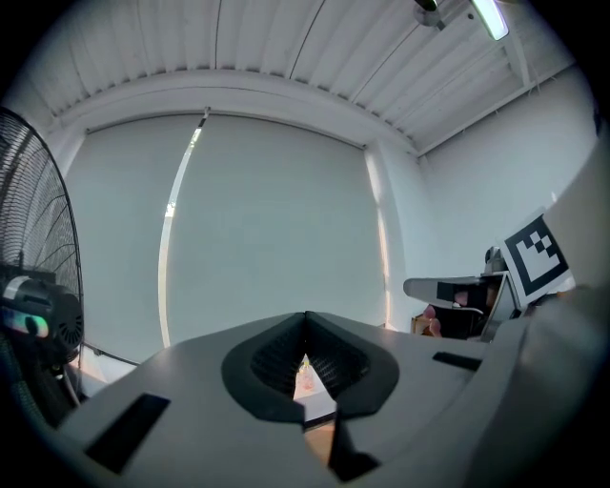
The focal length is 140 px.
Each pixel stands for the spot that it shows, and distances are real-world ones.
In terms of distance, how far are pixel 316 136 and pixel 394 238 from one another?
4.485ft

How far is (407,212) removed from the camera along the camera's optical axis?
1376 millimetres

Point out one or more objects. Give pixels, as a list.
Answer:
- large black pedestal fan [29, 285]

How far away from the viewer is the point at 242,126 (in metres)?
1.086

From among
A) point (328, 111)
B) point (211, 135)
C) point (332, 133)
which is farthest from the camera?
point (332, 133)

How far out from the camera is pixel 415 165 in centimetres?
177.5

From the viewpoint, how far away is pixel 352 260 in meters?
1.254

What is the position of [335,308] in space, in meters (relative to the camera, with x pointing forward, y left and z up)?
(1.115, -0.240, -0.544)

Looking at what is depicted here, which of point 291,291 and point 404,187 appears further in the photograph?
point 404,187

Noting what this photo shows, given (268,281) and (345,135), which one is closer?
(268,281)

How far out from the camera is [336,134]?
4.803ft

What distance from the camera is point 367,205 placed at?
1455 millimetres

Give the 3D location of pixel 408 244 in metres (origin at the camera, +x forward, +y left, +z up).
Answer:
(1.277, -1.034, -0.021)

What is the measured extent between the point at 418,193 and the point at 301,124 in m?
1.711

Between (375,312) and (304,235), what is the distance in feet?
3.376

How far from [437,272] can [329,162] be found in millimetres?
1891

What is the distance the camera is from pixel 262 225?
101.6 centimetres

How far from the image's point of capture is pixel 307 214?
116.4cm
